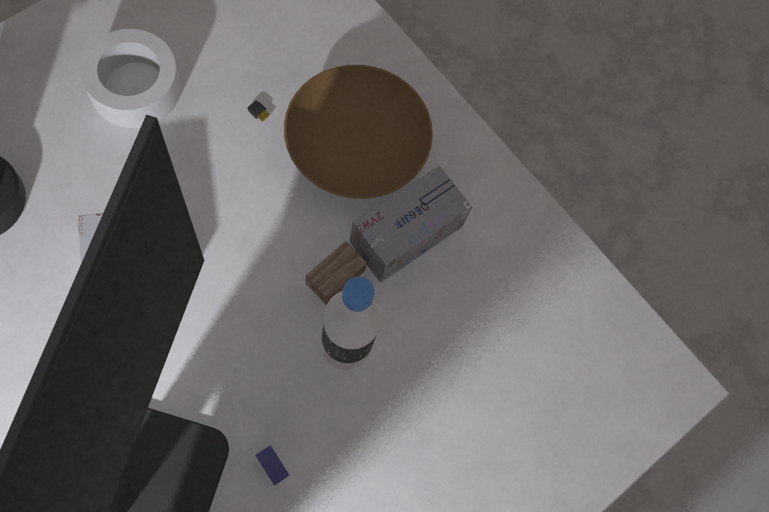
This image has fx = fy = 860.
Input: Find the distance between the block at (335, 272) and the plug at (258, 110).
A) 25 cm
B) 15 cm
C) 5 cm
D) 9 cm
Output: A)
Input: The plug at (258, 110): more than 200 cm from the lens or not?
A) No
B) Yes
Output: A)
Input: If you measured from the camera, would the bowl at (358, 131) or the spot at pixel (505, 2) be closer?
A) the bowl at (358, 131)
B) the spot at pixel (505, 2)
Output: A)
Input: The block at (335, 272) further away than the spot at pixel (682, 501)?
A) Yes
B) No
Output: B)
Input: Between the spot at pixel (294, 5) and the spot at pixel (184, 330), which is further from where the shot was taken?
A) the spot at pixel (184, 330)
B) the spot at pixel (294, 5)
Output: B)
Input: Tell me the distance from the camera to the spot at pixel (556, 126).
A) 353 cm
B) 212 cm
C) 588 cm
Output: B)
